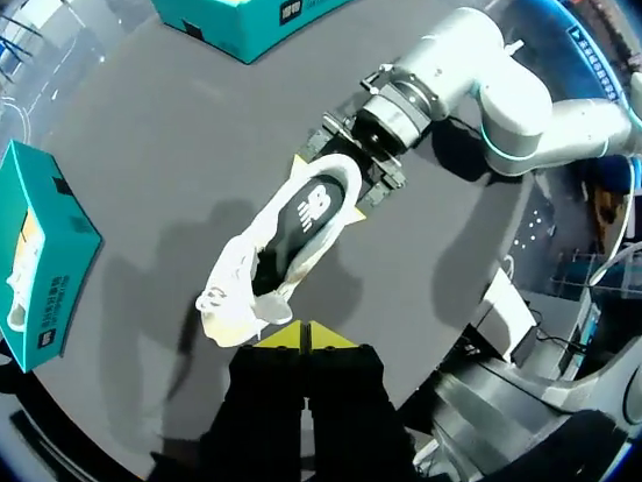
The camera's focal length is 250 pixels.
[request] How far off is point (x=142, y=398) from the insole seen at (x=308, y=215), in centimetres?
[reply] Around 48.0 cm, point to point.
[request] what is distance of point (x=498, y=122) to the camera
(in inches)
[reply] It's roughly 8.7 in from the lens.
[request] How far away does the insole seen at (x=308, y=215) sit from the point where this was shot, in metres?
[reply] I'd say 0.315 m.
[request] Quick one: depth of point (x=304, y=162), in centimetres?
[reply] Roughly 29.7 cm.
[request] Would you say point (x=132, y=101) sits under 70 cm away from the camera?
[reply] yes
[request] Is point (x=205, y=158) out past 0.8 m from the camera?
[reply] no
